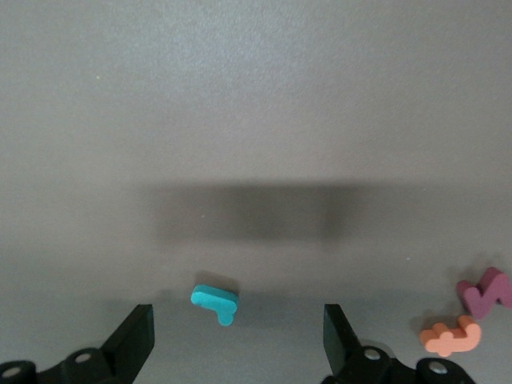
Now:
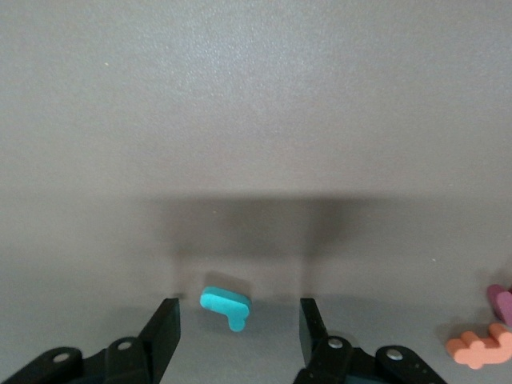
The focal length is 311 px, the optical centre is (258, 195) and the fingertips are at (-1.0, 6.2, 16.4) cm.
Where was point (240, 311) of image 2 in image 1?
[228, 307]
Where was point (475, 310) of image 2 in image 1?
[446, 303]
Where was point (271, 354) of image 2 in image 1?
[259, 346]
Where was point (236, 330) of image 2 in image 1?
[225, 324]
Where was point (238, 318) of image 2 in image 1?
[227, 314]
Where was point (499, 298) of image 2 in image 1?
[467, 293]
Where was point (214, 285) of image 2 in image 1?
[205, 283]
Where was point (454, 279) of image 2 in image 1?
[427, 276]
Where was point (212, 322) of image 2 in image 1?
[203, 316]
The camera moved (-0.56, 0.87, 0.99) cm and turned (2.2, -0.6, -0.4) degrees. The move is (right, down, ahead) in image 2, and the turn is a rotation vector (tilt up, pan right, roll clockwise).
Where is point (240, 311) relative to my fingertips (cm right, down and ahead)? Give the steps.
In image 1: (228, 307)
Lens distortion: small
Without the rotation = (228, 307) rotated by (-2.2, 0.6, 0.4) degrees = (230, 320)
Shift in x = 230 − 240 = -10 px
Pixels from centre = 230 − 258 = -28 px
Depth = (focal length × move right − pixels from centre × move ahead) ÷ shift = (311 × (-0.56) − (-28) × 0.99) ÷ (-10) = (-174.16 − (-27.72)) ÷ (-10) = -146.44 ÷ (-10) = 14.6 cm
Right of the camera = (x − centre x) × depth ÷ focal length = (240 − 258) × 14.6 ÷ 311 = -0.8 cm
Down from the camera = (y − centre y) × depth ÷ focal length = (311 − 195) × 14.6 ÷ 311 = 5.4 cm
From the fingertips = (right, down, depth) − fingertips = (-0.8, 5.4, 14.6) − (-1.0, 6.2, 16.4) = (0.2, -0.8, -1.8) cm
Is that point where the fingertips would close? yes
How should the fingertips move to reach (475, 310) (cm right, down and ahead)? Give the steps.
In image 1: (446, 303)
Lens distortion: small
Without the rotation = (446, 303) rotated by (-2.2, 0.6, 0.4) degrees = (452, 319)
Shift in x = 452 − 475 = -23 px
Pixels from centre = 452 − 258 = 194 px
Depth = (focal length × move right − pixels from centre × move ahead) ÷ shift = (311 × (-0.56) − 194 × 0.99) ÷ (-23) = (-174.16 − 192.06) ÷ (-23) = -366.22 ÷ (-23) = 15.9 cm
Right of the camera = (x − centre x) × depth ÷ focal length = (475 − 258) × 15.9 ÷ 311 = 11.1 cm
Down from the camera = (y − centre y) × depth ÷ focal length = (310 − 195) × 15.9 ÷ 311 = 5.9 cm
From the fingertips = (right, down, depth) − fingertips = (11.1, 5.9, 15.9) − (-1.0, 6.2, 16.4) = (12.1, -0.3, -0.5) cm
Is that point where the fingertips would close? no
